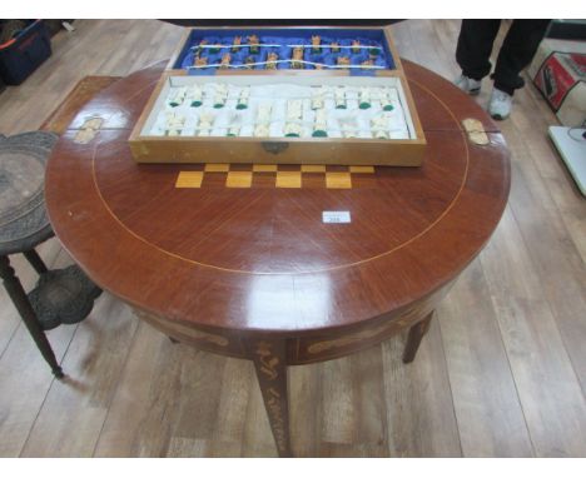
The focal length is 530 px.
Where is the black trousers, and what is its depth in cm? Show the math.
Pixel: (508, 51)
Edge pixels: (456, 58), (540, 41)
Size in the image = √((540 - 456)² + (58 - 41)²) = 86 px
Actual size ≈ 35.4 cm
Distance = focal length · actual size / size in the image = 530 · 35.4 / 86 = 218.2 cm
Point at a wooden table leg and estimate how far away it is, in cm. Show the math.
Pixel: (273, 388)
Edge pixels: (264, 339), (286, 457)
Size in the image = √((286 - 264)² + (457 - 339)²) = 120 px
Actual size ≈ 21.7 cm
Distance = focal length · actual size / size in the image = 530 · 21.7 / 120 = 95.8 cm
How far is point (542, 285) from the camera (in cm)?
164.6
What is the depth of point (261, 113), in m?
1.120
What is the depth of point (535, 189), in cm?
197.7
